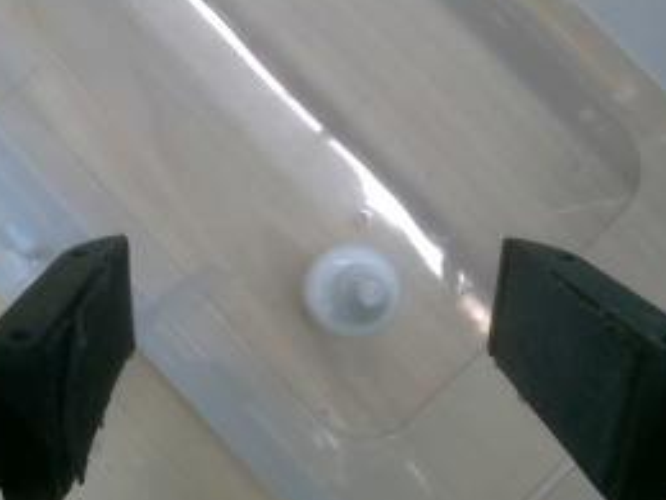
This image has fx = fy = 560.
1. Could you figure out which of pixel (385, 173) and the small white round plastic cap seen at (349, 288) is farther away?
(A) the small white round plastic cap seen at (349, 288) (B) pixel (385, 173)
B
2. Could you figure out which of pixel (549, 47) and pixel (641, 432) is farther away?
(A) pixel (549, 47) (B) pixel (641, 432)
A
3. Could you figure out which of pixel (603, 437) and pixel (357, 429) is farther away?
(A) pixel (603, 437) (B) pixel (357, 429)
B
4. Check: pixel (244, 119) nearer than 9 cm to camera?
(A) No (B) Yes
A
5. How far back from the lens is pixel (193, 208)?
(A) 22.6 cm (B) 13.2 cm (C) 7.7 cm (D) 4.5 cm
A
